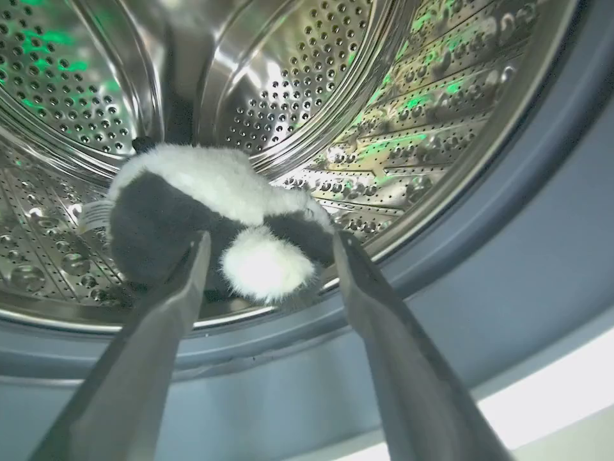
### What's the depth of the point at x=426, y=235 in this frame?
0.193 metres

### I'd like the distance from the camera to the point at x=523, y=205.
0.161 metres

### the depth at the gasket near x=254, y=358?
0.180 metres

